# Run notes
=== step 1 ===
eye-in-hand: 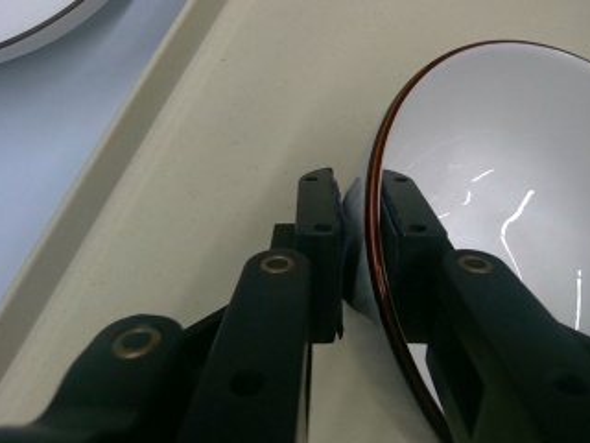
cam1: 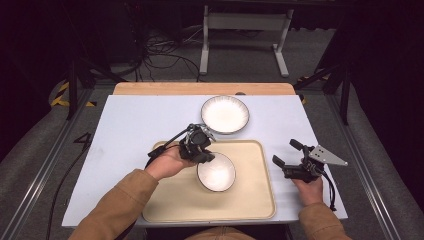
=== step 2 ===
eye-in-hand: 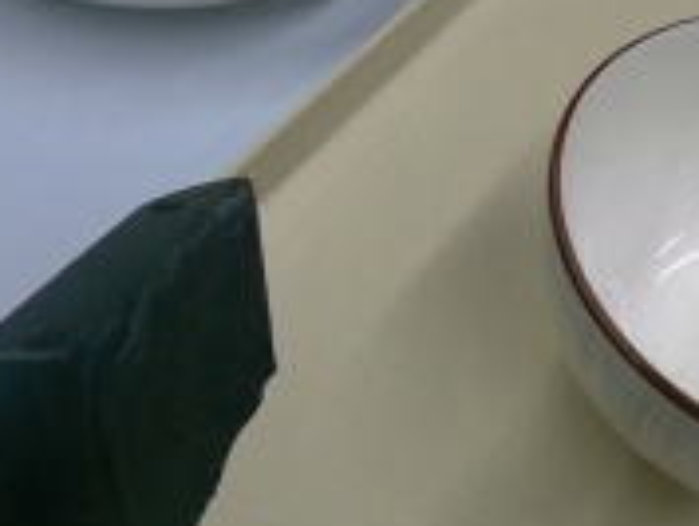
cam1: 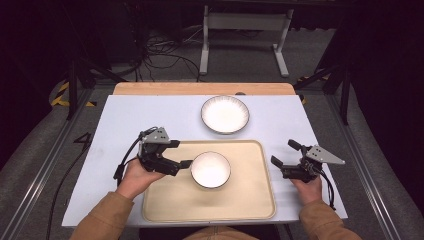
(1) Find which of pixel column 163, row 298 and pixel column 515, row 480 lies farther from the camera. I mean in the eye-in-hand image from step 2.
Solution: pixel column 515, row 480
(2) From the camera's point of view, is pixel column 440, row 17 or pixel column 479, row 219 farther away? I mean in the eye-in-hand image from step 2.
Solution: pixel column 440, row 17
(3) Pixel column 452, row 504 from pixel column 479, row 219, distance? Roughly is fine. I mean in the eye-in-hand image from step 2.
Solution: approximately 80 mm
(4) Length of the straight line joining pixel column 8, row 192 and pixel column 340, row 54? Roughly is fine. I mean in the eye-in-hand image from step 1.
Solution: approximately 143 mm
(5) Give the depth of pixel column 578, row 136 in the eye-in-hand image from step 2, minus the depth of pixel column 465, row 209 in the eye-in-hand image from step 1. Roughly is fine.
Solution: 42 mm
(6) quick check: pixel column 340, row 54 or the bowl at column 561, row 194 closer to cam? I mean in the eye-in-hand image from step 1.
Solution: the bowl at column 561, row 194
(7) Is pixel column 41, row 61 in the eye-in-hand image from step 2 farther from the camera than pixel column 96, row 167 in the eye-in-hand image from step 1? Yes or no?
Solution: yes
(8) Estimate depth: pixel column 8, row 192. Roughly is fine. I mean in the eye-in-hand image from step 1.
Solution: approximately 161 mm
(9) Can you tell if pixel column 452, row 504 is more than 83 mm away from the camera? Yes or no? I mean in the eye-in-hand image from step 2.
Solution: yes
